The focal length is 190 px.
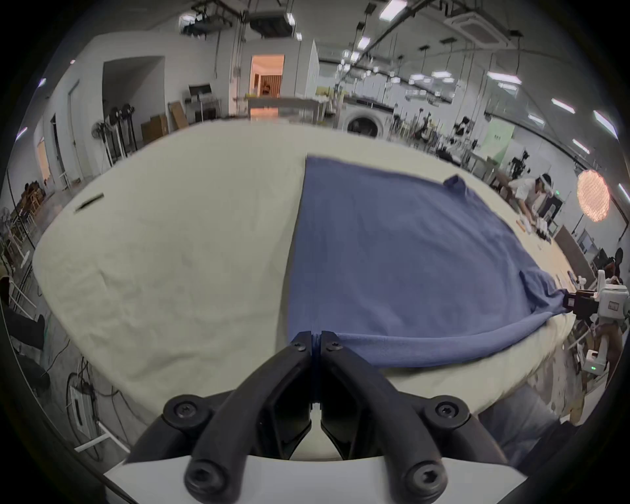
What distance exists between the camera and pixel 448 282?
22.5 centimetres

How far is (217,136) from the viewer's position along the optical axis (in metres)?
0.578

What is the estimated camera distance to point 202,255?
19.2cm

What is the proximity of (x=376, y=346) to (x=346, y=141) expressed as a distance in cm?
74.0

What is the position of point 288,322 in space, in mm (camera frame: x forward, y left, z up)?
(165, 25, -66)

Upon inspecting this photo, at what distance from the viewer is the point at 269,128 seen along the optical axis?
71.5cm

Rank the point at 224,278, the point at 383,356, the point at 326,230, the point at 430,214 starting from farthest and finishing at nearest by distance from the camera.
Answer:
the point at 430,214
the point at 326,230
the point at 224,278
the point at 383,356

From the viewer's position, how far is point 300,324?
0.167 metres

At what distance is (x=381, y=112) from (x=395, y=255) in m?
2.097

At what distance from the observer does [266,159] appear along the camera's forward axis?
404 mm

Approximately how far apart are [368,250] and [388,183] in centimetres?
24.1

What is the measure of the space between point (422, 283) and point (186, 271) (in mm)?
289

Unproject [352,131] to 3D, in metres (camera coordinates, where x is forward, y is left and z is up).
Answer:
(1.800, -0.421, 1.376)

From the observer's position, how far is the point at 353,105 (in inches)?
60.33

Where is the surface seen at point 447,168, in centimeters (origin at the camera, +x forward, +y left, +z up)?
(78.6, -72.4, 46.4)

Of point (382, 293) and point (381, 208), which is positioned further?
point (381, 208)

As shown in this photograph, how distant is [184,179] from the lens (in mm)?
310

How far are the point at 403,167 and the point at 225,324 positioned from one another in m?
0.634

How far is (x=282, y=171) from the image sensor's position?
365 mm

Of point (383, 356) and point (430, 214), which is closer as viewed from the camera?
point (383, 356)

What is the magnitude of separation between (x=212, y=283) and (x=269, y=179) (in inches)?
9.17

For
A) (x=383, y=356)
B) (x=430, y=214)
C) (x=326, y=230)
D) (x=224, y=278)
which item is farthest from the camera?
(x=430, y=214)

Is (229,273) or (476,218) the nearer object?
(229,273)
